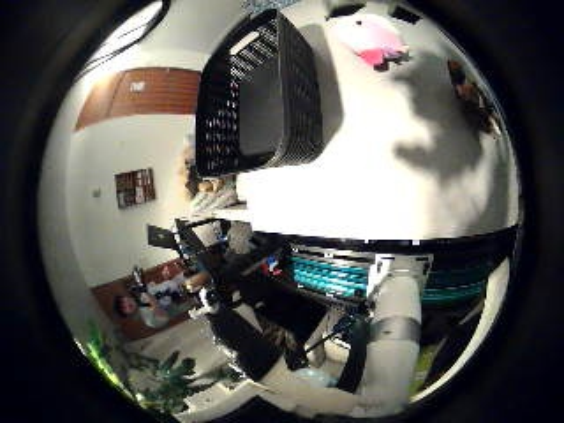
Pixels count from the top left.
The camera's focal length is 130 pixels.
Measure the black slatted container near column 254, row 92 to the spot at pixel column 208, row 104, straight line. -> Estimated: 135 mm.
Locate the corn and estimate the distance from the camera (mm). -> I can't find the corn in this picture.
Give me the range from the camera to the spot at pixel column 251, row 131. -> About 338 mm from the camera.
